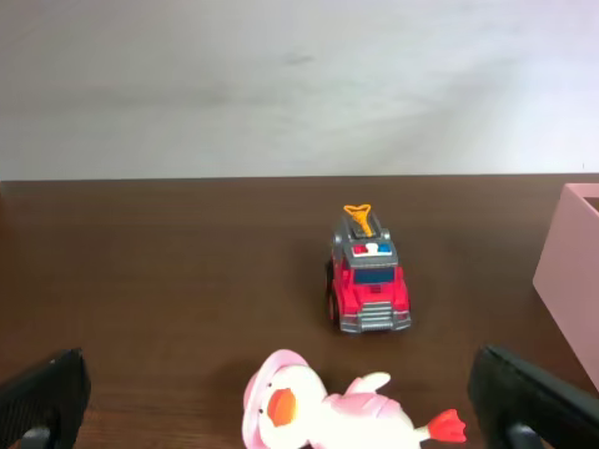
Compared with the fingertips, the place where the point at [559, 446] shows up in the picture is lower.
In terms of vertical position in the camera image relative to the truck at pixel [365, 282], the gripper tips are further down.
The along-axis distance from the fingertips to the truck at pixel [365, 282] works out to 8.1 inches.
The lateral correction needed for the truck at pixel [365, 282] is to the right.
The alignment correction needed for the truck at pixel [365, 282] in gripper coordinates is 2.6 inches right and 4.5 inches down.
